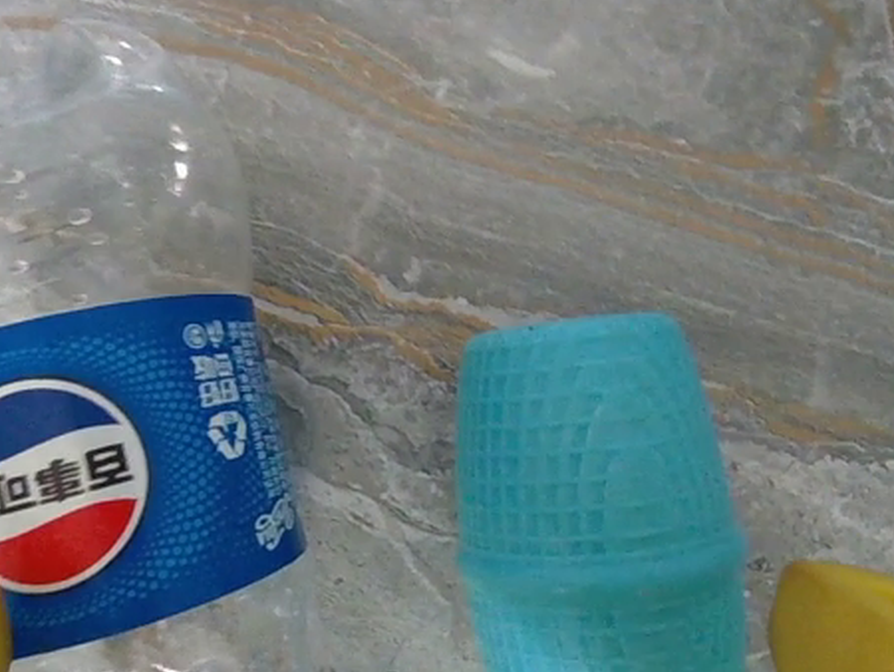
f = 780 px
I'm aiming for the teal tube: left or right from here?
right
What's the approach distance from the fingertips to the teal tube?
1.5 centimetres
